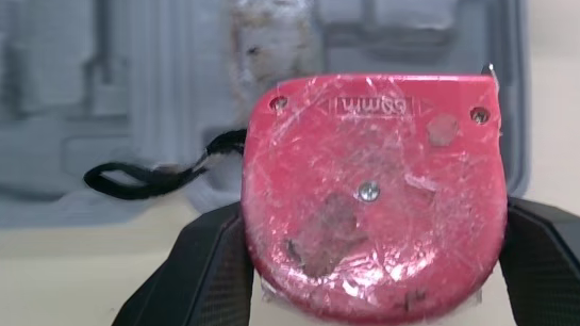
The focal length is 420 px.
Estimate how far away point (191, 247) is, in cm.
7.6
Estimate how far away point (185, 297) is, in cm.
6.2
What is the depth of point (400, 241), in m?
0.09
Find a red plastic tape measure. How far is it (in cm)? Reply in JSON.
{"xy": [375, 195], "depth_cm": 8.7}
